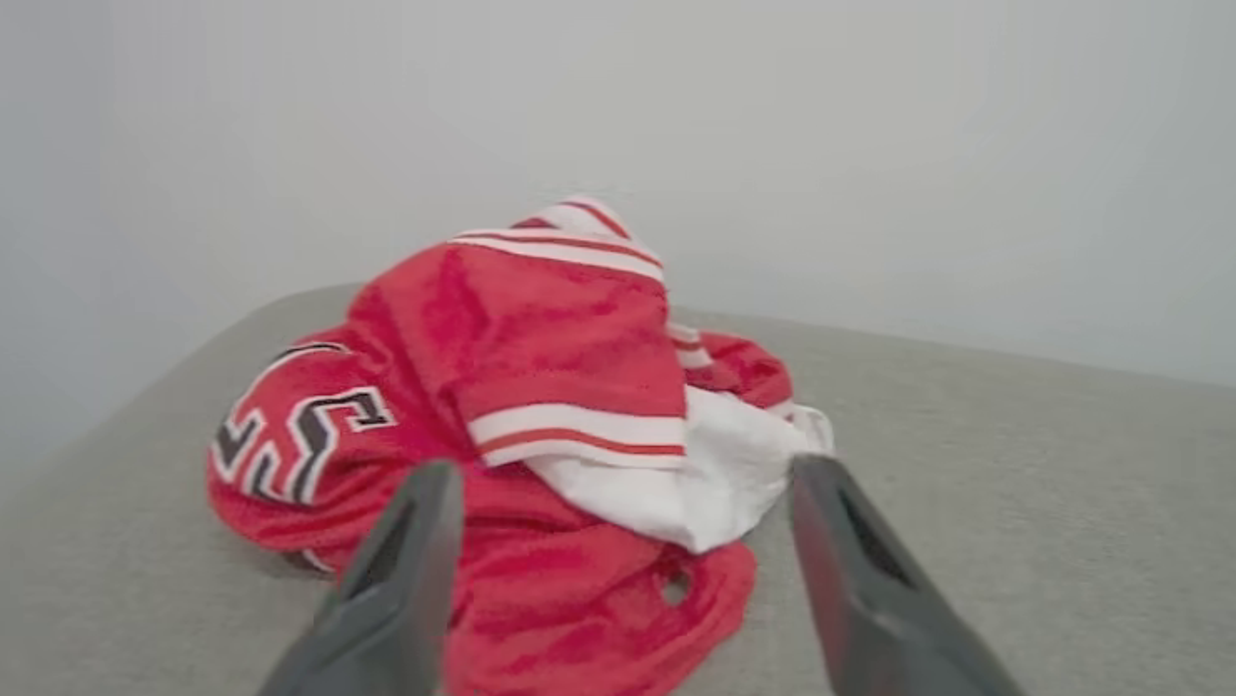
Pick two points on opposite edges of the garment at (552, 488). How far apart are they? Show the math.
Real size ≈ 17.1 cm
Edges: (351, 306), (722, 642)
Size in pixels = √((722 − 351)² + (642 − 306)²) = 501 px
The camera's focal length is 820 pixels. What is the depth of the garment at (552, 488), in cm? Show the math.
Depth = focal length × real size ÷ size in pixels = 820 × 17.1 ÷ 501 = 28.0 cm
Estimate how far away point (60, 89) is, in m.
0.642
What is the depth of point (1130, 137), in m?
0.553
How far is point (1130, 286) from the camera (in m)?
0.599
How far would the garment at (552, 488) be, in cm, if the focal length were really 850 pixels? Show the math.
Depth = focal length × real size ÷ size in pixels = 850 × 17.1 ÷ 501 = 29.0 cm
